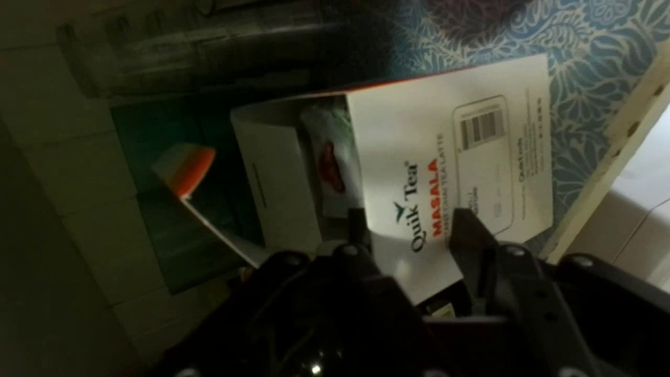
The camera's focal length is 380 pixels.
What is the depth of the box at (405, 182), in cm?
16.0
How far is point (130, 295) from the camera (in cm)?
49.4
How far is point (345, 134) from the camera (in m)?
0.142
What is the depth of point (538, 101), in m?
0.192
